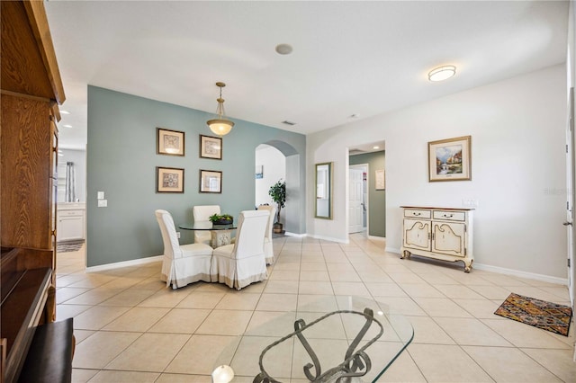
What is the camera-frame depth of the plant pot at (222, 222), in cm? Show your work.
Edge pixels: (211, 222), (233, 222)
Real size across the line of sight ~ 31.1 cm
Apparent size = 233 - 211 = 22 px
Focal length ~ 240 px
Depth = focal length * real size / apparent size = 240 * 31.1 / 22 = 339.3 cm
